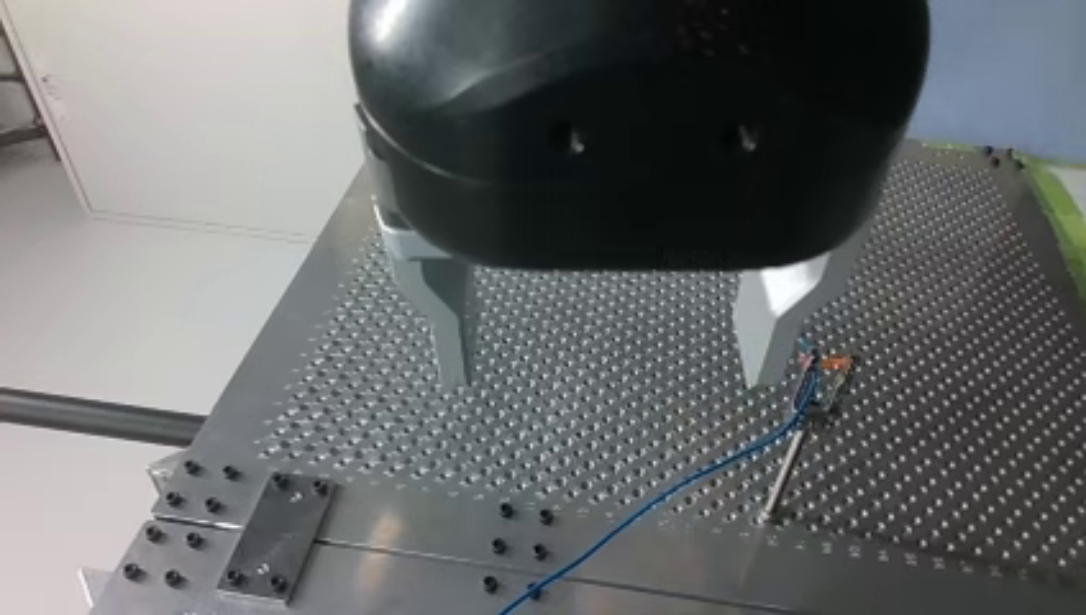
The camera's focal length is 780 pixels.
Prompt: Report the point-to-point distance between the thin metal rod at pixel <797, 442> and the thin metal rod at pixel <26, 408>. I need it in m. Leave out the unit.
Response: 0.634

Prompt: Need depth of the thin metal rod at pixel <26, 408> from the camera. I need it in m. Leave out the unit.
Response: 0.670

